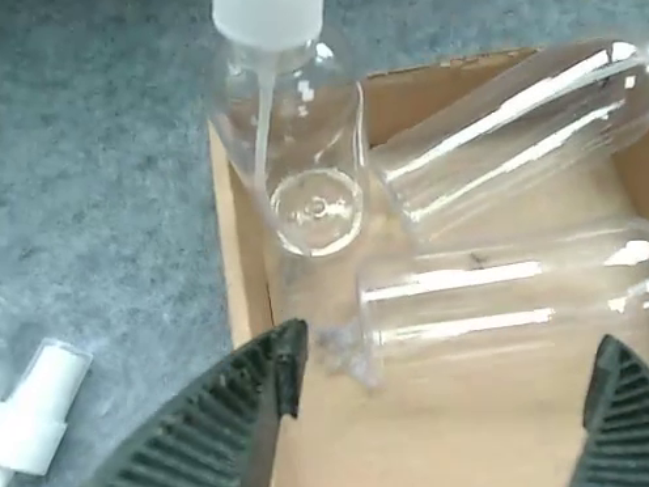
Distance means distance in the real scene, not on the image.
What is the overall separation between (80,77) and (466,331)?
0.633 feet

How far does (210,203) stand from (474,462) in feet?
0.440

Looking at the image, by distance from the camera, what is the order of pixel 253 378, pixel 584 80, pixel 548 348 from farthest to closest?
pixel 548 348
pixel 584 80
pixel 253 378

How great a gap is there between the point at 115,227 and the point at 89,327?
0.039 meters

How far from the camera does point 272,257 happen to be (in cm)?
21.9

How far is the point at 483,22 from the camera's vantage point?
0.826ft

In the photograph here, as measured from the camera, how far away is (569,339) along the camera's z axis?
0.202m

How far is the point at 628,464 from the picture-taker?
8.4cm

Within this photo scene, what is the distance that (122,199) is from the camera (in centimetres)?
23.7

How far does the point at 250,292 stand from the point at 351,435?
0.194 ft

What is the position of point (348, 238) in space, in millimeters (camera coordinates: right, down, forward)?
(9, -2, 214)

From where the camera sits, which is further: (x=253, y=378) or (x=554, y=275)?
(x=554, y=275)

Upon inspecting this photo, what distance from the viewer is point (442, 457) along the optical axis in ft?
0.631

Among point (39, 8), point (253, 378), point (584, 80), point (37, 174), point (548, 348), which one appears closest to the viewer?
point (253, 378)

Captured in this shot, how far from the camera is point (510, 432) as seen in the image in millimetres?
193

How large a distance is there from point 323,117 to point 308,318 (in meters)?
0.088

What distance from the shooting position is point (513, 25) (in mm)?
250

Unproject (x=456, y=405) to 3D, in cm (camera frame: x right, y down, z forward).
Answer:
(4.4, 5.4, 19.8)

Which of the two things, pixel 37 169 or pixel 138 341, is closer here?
pixel 138 341

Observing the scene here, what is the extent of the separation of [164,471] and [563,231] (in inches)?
6.87

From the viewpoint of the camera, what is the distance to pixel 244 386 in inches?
4.09

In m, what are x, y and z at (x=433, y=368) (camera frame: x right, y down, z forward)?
(0.038, 0.043, 0.202)

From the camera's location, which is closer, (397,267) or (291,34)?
(291,34)
